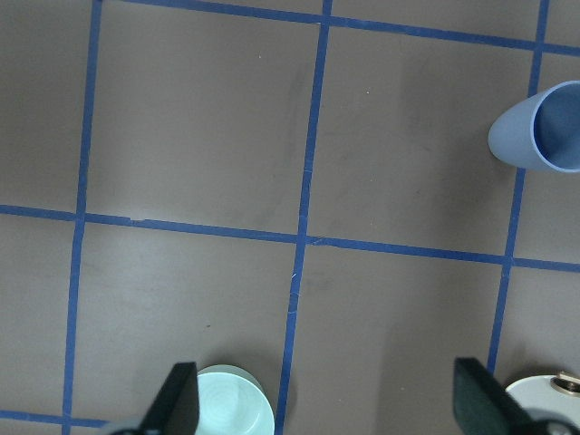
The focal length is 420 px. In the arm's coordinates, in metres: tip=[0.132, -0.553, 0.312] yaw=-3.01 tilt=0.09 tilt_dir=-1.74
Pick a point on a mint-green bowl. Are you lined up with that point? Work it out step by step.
Mint-green bowl: pixel (230, 404)
Going straight down, the gripper lands at: (296, 262)
Error right in the picture ≈ -0.079 m
Error up in the picture ≈ -0.165 m
Picture right, in the arm's axes = (cos(yaw), sin(yaw)) = (cos(-3.01), sin(-3.01)) = (-0.991, -0.131)
Picture up, in the arm's axes = (-sin(yaw), cos(yaw)) = (0.131, -0.991)
Move = error right × picture right + error up × picture up = -0.079 × (-0.991, -0.131) + (-0.165) × (0.131, -0.991) = (0.057, 0.174) m
New position = tip + move = (0.132, -0.553) + (0.057, 0.174) = (0.189, -0.379) m
Distance to move = √(0.057² + 0.174²) = 0.183 m
Lined up (within 0.02 m)? 0.183 ≥ 0.02, so no
